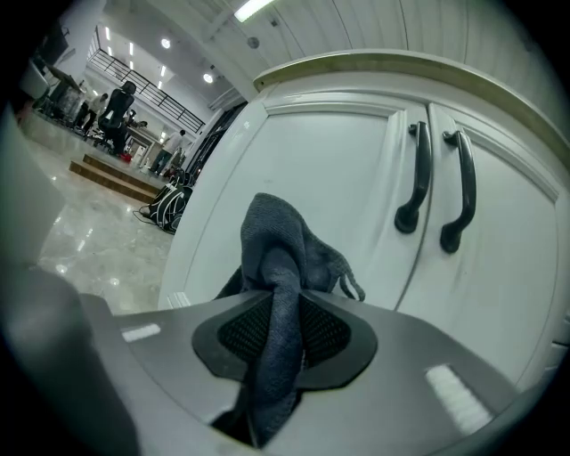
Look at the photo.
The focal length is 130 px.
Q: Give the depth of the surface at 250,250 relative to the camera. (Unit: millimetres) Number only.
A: 108
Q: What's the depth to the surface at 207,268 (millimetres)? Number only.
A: 156
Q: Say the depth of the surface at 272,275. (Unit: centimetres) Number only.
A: 10.0
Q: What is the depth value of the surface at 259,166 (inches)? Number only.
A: 6.4
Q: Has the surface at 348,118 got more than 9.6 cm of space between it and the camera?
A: yep
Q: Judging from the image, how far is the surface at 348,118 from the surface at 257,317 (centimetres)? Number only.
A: 21.3
